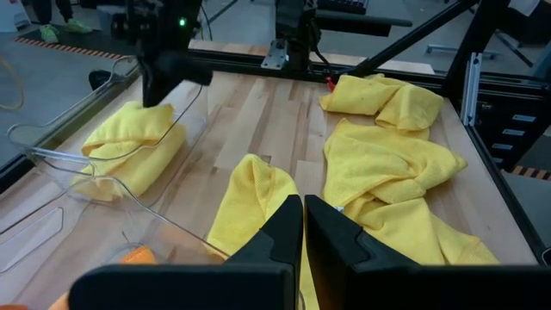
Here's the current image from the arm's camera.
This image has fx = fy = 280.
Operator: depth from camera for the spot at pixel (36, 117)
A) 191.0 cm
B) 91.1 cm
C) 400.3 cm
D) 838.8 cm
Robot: A
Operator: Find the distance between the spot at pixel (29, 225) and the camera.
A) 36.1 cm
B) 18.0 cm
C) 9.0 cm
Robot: A
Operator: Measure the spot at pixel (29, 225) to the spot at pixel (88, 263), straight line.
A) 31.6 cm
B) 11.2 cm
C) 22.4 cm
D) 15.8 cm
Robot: B
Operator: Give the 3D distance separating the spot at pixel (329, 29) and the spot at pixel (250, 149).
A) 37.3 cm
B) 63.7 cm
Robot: B
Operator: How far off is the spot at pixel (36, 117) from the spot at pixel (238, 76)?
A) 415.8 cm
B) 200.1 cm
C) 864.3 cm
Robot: B
